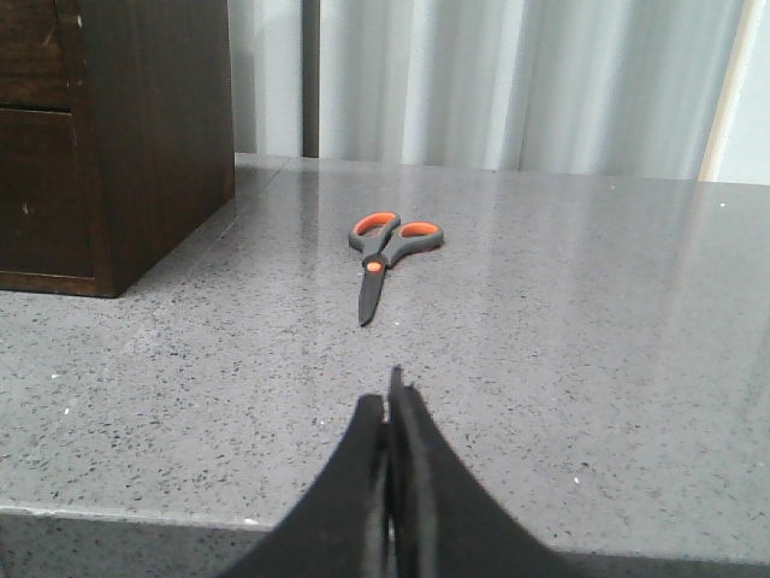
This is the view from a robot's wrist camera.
1. What direction, left or right, puts the gripper in line with the drawer at 43,237?
Pretty sure it's left.
2. Approach-axis distance from fingertips to the drawer at 43,237, please.
I'd say 24.2 centimeters.
3. How far is the scissors at 378,235 displaced sideways from the gripper fingers?
It's 0.8 centimeters left.
